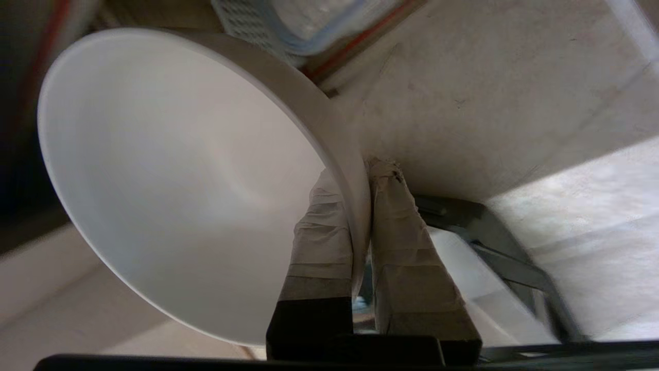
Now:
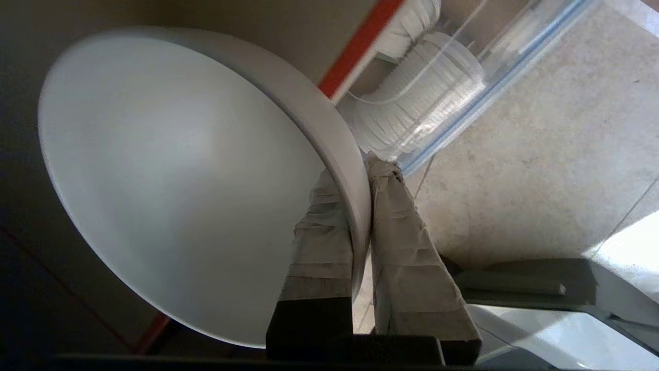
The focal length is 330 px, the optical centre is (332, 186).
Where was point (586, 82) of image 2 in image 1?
[531, 30]
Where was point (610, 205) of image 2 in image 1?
[518, 160]
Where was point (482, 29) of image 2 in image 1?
out of view
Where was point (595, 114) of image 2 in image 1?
[530, 66]
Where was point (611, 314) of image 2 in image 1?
[475, 238]
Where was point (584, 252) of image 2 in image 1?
[485, 201]
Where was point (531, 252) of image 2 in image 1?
[441, 192]
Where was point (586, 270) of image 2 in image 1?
[476, 209]
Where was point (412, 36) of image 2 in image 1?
out of view
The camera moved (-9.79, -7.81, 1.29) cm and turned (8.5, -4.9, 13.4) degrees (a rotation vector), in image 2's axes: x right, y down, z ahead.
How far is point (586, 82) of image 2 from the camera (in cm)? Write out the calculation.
Match in image 1: (531, 30)
Lens distortion: small
Without the rotation = (531, 30) rotated by (-8.5, 4.9, -13.4) degrees = (520, 37)
Shift in x = 520 - 586 = -66 px
Pixels from centre = 520 - 332 = 188 px
Depth = (focal length × move right - pixels from centre × move ahead) / shift = (330 × (-9.79) - 188 × 1.29) / (-66) = (-3230.7 - 242.52) / (-66) = -3473.22 / (-66) = 52.6 cm
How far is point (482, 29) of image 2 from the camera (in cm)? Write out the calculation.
Match in image 1: out of view, so can't triangulate
Depth by eye ≈ 29.6 cm
